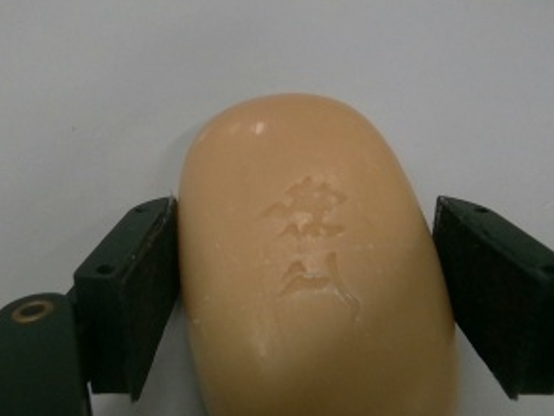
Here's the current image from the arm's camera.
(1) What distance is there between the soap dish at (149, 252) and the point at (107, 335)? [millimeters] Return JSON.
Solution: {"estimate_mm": null}
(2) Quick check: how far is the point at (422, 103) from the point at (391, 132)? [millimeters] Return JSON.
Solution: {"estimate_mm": 16}
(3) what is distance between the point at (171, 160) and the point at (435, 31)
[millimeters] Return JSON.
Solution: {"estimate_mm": 102}
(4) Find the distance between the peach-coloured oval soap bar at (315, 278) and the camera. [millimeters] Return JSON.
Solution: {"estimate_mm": 75}
